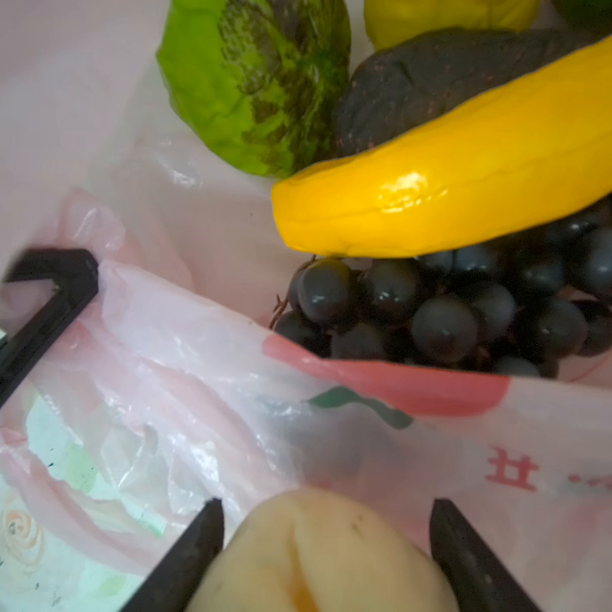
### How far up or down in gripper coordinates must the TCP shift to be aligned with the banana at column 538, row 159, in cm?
Up by 8.4 cm

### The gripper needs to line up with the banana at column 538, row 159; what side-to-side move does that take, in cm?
Right by 5.1 cm

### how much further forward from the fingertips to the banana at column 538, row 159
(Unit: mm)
Approx. 26 mm

